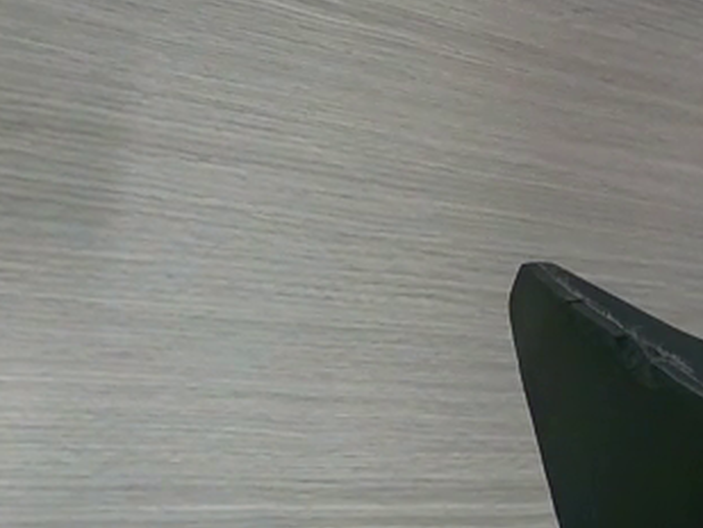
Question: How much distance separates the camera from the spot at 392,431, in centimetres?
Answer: 38.5 cm

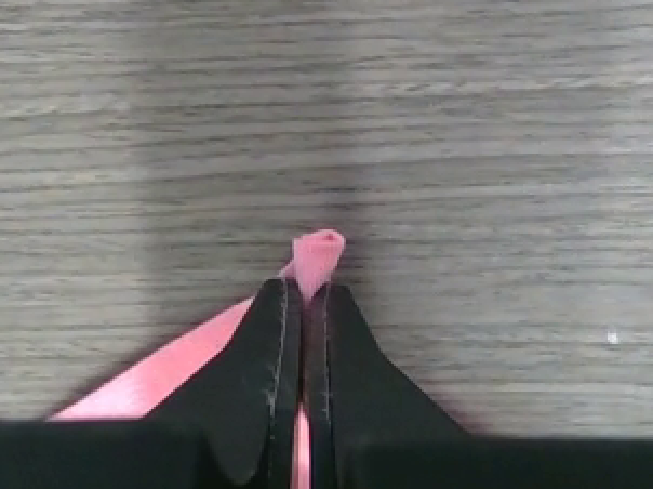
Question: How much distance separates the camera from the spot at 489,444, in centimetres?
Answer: 3.5 cm

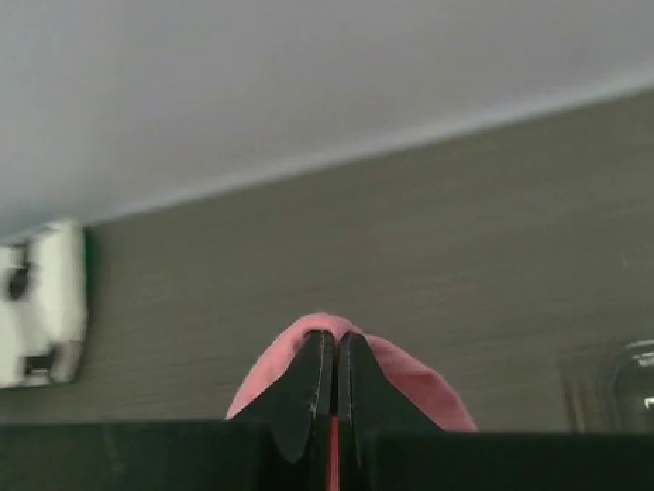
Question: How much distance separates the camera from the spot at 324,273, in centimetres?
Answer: 68.0 cm

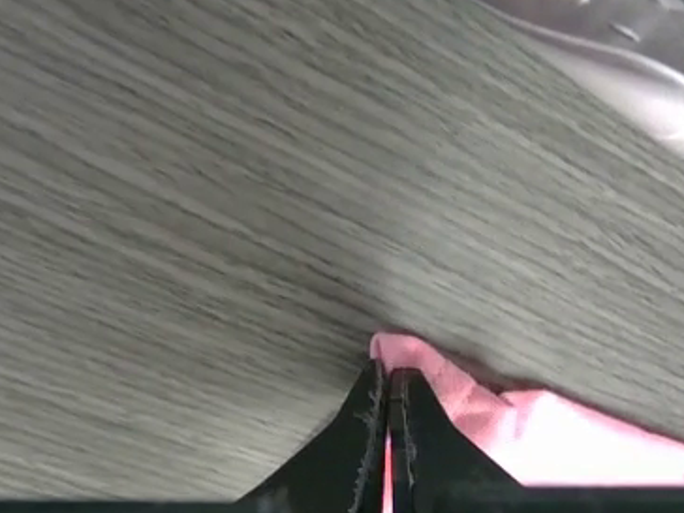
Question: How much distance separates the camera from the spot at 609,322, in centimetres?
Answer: 15.5 cm

